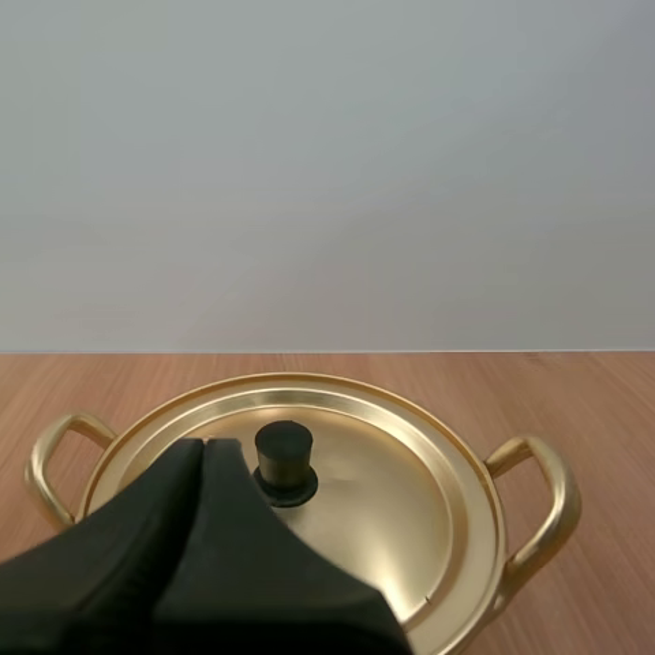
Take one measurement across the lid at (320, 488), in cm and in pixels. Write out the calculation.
True size ≈ 16.3 cm
Opposite edges: (148, 416), (501, 563)
Size in pixels = √((501 − 148)² + (563 − 416)²) = 382 px
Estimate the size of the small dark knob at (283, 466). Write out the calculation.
True size ≈ 3.2 cm
Opposite edges: (279, 421), (288, 505)
Size in pixels = √((288 − 279)² + (505 − 421)²) = 84 px
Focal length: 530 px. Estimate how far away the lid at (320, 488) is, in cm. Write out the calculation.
Depth = focal length × true size ÷ size in pixels = 530 × 16.3 ÷ 382 = 22.6 cm
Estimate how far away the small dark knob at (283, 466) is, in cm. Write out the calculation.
Depth = focal length × true size ÷ size in pixels = 530 × 3.2 ÷ 84 = 20.2 cm
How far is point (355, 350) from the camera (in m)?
0.442
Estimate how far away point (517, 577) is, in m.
0.186
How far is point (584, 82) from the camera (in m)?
0.338
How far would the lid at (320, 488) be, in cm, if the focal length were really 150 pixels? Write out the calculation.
Depth = focal length × true size ÷ size in pixels = 150 × 16.3 ÷ 382 = 6.4 cm
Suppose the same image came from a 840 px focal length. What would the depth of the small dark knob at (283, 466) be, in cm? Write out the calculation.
Depth = focal length × true size ÷ size in pixels = 840 × 3.2 ÷ 84 = 32.0 cm
